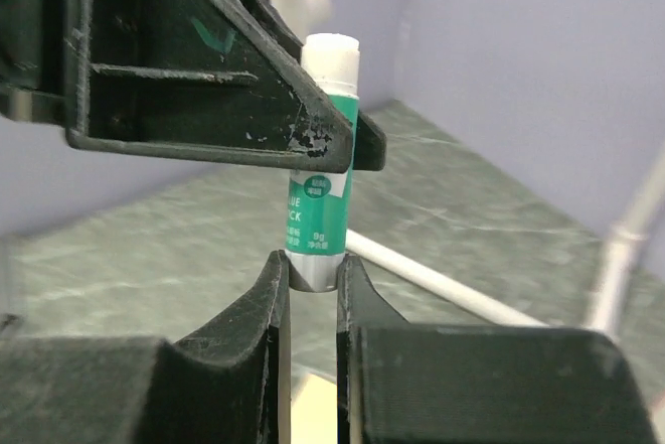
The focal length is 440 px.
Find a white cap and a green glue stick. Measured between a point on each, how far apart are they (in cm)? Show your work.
White cap: at (330, 50), depth ≈ 12.6 cm
Green glue stick: at (318, 192), depth ≈ 12.9 cm
Difference in the image plane ≈ 4.1 cm
Depth difference = 12.9 − 12.6 = 0.3 cm
Straight-line distance = √(difference in the image plane² + depth difference²) = √(4.1² + 0.3²) = 4.1 cm
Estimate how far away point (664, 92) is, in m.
0.486
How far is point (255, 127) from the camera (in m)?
0.126
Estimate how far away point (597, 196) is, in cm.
60.1
